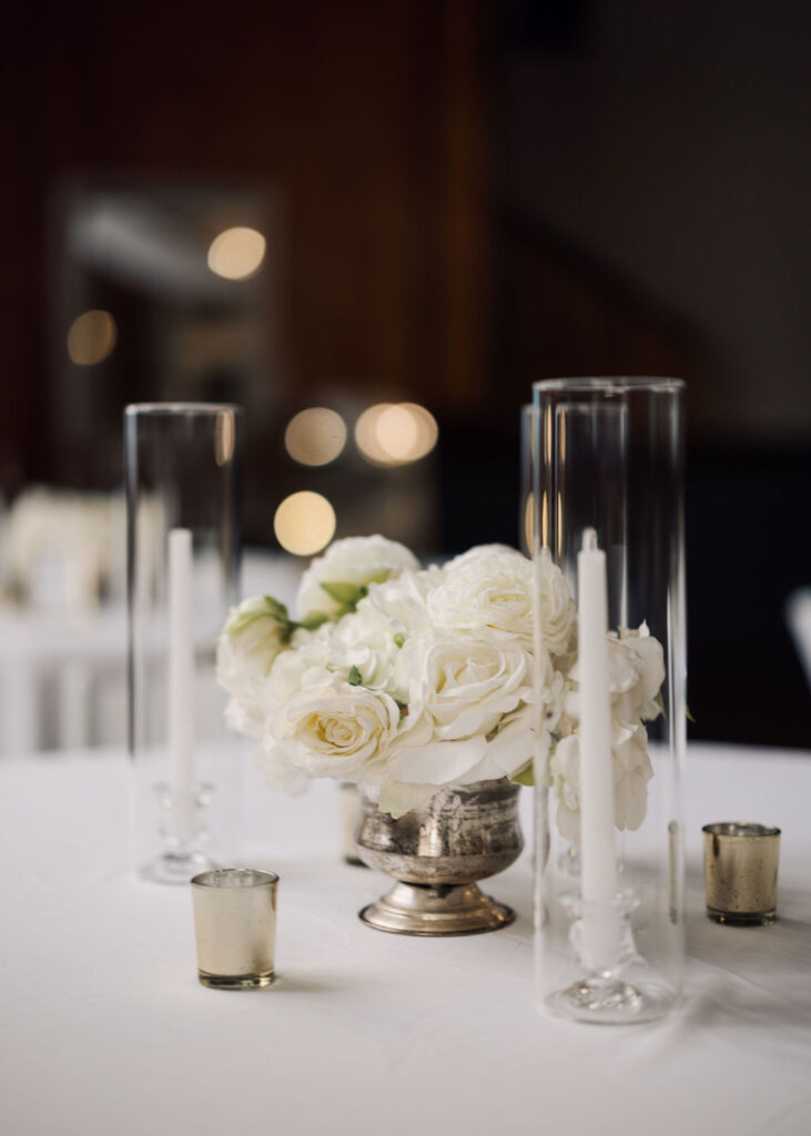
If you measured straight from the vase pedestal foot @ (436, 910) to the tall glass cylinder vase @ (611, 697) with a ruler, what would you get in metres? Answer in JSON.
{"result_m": 0.23}
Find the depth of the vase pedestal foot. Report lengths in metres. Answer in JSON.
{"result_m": 1.31}
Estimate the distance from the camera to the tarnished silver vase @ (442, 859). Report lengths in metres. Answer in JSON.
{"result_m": 1.27}
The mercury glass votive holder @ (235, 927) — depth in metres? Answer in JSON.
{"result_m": 1.19}
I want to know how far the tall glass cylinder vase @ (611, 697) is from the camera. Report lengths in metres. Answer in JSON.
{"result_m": 1.16}
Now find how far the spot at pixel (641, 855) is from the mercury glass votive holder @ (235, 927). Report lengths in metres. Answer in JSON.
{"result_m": 0.23}
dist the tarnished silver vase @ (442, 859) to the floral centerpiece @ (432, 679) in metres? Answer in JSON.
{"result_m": 0.12}
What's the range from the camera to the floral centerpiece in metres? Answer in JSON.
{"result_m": 1.22}
